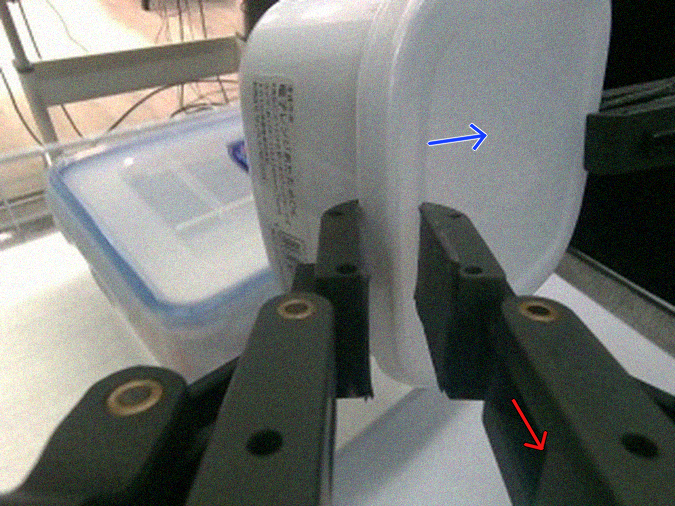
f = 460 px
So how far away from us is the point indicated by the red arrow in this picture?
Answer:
2.6 inches
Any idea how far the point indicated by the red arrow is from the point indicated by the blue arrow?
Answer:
4.7 inches
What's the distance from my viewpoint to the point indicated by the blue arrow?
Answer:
6.3 inches
